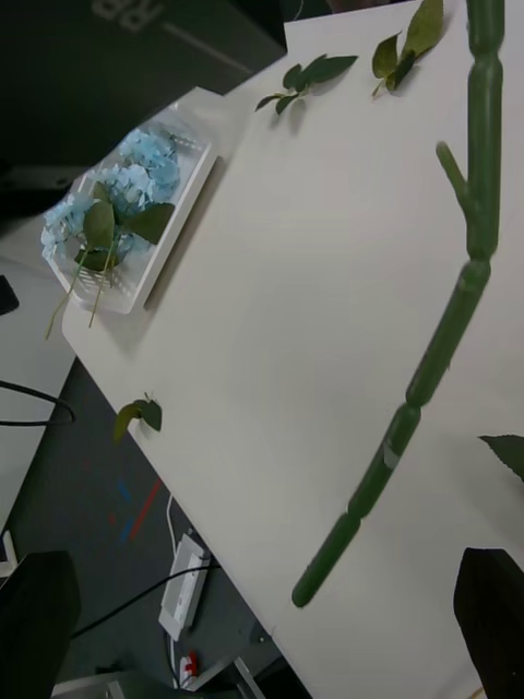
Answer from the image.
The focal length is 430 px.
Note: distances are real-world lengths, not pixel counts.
**Between point (158, 541) and point (385, 63), what's the distance? A rough figure will do. Don't use digits.**
seventy-three inches

**closest to cam between point (42, 407) and point (94, 605)?**
point (94, 605)

**From where the camera is, is point (377, 583) the more distant one compared to point (385, 63)? Yes or no?**
no

**By how much does the camera's distance to point (284, 149) exceed its distance to point (149, 14)? A rough figure will do. Don't use digits.**
twenty-one inches

**What's the depth to point (158, 541)? A rough figure will do. Don't use digits.**
seventy-two inches

**Point (94, 605) and point (42, 407): distance? A rough figure will do. Don't use digits.**
forty-eight inches

**How far is it from point (149, 14) over to point (284, 149)? A rough figure will do. Don't use digits.**
twenty-three inches

